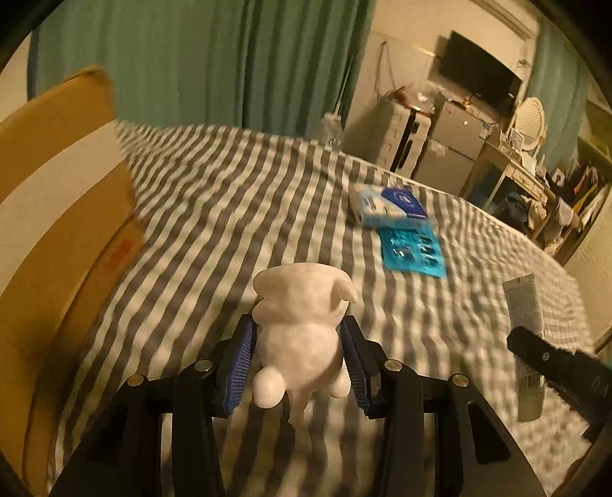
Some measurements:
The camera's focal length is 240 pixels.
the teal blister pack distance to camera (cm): 19.6
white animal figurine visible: True
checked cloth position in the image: x=229, y=213
